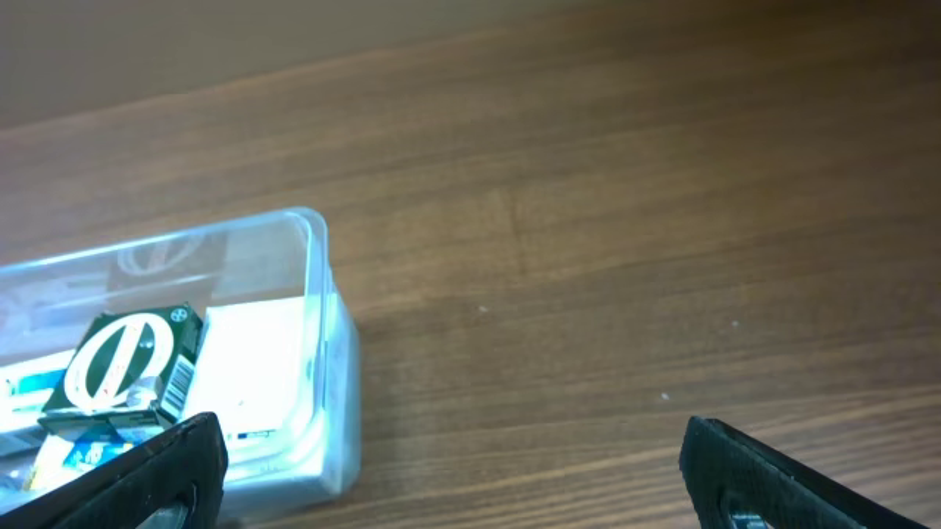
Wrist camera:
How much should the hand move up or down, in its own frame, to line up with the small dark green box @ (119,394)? Down: 8.9 cm
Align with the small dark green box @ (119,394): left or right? Left
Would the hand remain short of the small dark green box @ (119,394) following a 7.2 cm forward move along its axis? Yep
